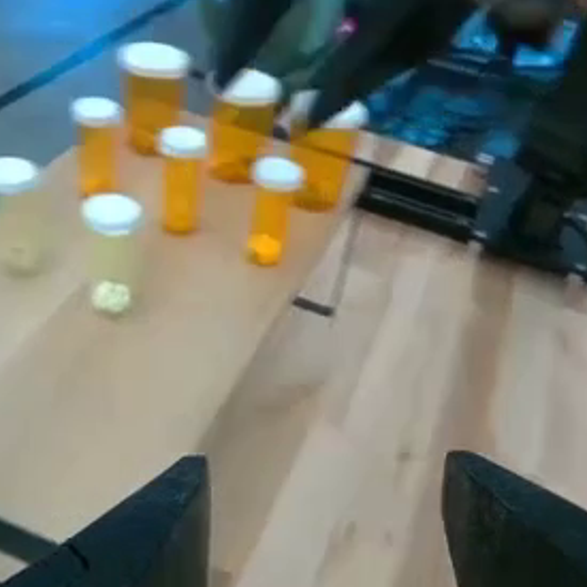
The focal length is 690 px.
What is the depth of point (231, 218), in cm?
45.8
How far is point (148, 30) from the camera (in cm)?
329.1
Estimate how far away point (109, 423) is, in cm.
32.1
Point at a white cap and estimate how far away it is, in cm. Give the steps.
Location: (154, 60)
Endpoints: (118, 60), (188, 60)
Apparent size = 188 - 118 = 70 px
True size ≈ 4.7 cm
Distance from the camera = focal length * true size / apparent size = 690 * 4.7 / 70 = 46.3 cm
